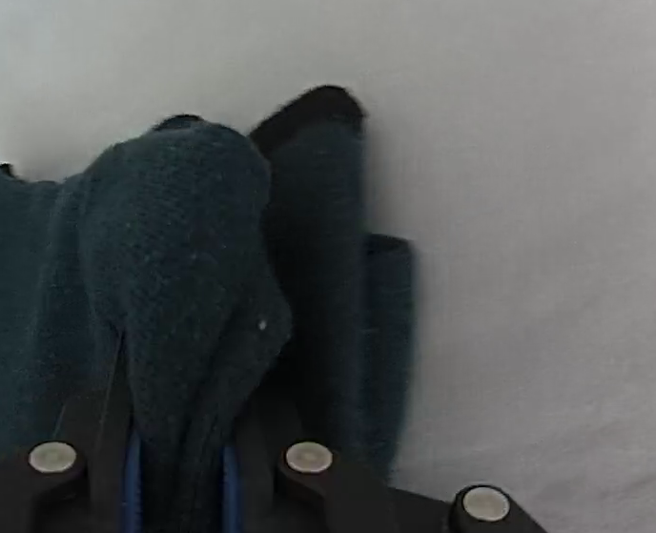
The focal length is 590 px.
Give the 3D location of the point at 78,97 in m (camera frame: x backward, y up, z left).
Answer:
(-0.230, 0.073, 0.107)

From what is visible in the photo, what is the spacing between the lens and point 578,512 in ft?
0.300

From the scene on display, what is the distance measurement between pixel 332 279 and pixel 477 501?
61 millimetres

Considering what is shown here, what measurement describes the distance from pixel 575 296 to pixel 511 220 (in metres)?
0.020

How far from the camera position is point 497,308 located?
109 mm

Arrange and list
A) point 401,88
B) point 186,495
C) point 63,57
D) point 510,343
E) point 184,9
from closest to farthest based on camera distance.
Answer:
point 186,495 → point 510,343 → point 401,88 → point 184,9 → point 63,57

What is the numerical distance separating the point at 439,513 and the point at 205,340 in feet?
0.161

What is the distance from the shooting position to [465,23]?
0.124 metres

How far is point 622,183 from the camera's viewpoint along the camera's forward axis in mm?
98

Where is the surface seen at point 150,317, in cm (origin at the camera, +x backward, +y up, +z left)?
(-9.9, -0.9, 3.1)

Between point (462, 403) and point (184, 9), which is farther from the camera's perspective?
point (184, 9)

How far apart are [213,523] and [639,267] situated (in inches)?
3.27

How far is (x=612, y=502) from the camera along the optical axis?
0.088m

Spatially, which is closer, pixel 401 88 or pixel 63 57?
pixel 401 88

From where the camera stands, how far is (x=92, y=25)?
0.237 metres

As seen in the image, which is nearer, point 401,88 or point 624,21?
point 624,21

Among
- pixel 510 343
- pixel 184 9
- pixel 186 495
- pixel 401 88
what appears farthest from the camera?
pixel 184 9

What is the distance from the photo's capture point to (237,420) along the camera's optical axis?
0.093 meters

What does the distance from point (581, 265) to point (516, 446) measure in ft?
0.112

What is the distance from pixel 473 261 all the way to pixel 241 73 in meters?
0.094

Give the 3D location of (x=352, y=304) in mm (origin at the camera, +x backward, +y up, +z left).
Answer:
(-124, -8, -5)

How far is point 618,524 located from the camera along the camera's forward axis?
0.283 ft

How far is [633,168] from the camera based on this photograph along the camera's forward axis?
9.7 centimetres
